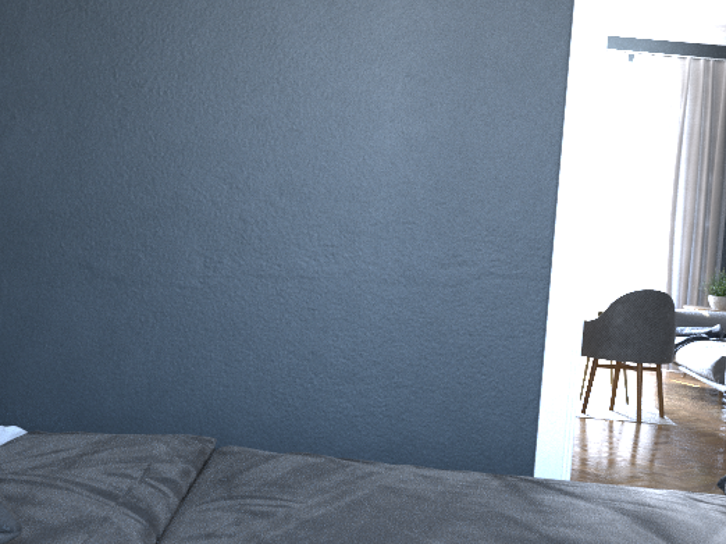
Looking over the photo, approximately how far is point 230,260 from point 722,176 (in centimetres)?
814

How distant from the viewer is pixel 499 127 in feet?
11.2

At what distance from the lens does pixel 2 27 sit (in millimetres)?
3485

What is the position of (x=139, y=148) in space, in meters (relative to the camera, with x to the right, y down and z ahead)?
(-0.63, -0.35, 3.48)

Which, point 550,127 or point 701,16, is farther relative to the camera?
point 701,16

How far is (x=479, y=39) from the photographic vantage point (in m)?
3.42

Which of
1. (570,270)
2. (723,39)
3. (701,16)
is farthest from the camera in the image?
(723,39)

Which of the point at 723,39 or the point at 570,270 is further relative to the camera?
the point at 723,39

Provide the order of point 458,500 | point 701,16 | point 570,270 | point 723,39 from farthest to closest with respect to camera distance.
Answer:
point 723,39, point 701,16, point 570,270, point 458,500

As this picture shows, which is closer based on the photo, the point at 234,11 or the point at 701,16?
the point at 234,11

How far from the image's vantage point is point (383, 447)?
347cm

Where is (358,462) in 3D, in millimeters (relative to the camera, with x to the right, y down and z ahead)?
(-8, 366, 2404)

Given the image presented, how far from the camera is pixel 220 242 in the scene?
3476mm

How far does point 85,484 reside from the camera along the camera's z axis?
1843 millimetres

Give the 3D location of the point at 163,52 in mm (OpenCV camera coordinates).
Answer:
(-560, -618, 3465)

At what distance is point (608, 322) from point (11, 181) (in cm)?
472

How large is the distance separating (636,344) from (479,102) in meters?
4.33

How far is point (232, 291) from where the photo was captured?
348 centimetres

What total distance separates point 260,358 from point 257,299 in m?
0.16

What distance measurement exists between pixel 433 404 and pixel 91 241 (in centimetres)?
106

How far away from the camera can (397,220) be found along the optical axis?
11.3 feet

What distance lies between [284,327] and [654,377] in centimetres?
719

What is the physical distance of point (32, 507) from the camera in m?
1.68
